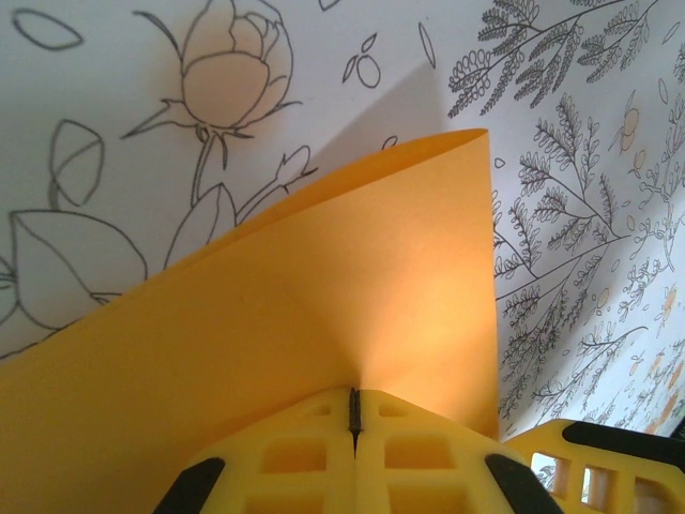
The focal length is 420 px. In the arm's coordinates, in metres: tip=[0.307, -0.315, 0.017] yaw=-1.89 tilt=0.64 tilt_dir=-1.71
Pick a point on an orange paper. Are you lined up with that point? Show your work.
Orange paper: at (358, 284)
Where the gripper would land if lowered vertically: (349, 405)
Gap right in the picture ~ 0.000 m
Gap up in the picture ~ 0.031 m
Picture right, in the arm's axes = (cos(yaw), sin(yaw)) = (cos(-1.89), sin(-1.89)) = (-0.314, -0.949)
Picture up, in the arm's axes = (-sin(yaw), cos(yaw)) = (0.949, -0.314)
Move = gap right * picture right + gap up * picture up = 0.000 * (-0.314, -0.949) + 0.031 * (0.949, -0.314) = (0.029, -0.010) m
New position = tip + move = (0.307, -0.315) + (0.029, -0.010) = (0.336, -0.325) m
Length of the move = sqrt(0.029**2 + (-0.010)**2) = 0.031 m
Lined up (within 0.02 m)? 0.031 >= 0.02, so no
